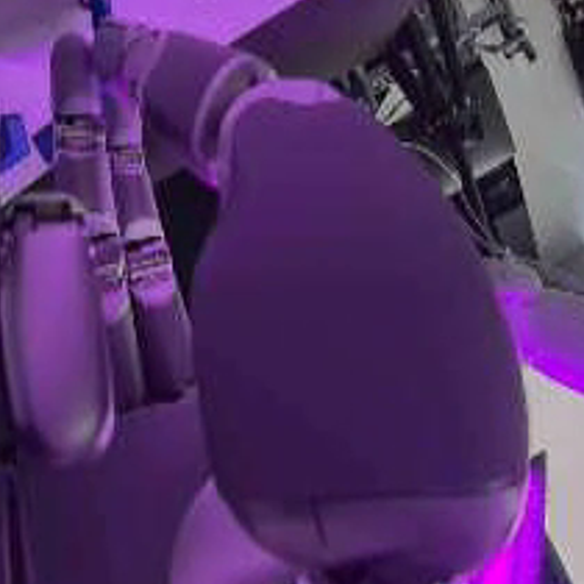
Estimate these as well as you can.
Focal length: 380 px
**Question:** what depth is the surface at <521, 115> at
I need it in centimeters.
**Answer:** Roughly 233.1 cm from the viewpoint.

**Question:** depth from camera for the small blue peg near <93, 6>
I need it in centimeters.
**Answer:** Estimated at 9.7 cm.

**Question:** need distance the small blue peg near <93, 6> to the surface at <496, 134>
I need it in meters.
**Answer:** About 1.619 m apart.

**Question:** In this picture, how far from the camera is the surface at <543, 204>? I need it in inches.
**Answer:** 97.9 in or so.

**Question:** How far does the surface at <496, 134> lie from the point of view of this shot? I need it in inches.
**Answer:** Depth: 54.3 in.

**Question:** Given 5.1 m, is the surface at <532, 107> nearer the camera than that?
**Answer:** Yep

